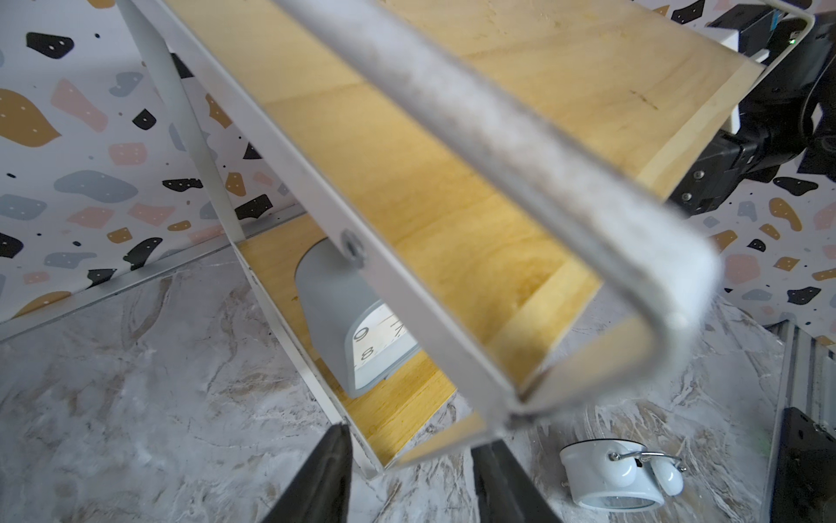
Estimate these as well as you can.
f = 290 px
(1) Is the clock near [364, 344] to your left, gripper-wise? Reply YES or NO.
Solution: YES
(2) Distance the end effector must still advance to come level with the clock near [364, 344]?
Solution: approximately 5.4cm
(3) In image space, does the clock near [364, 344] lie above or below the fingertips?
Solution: above
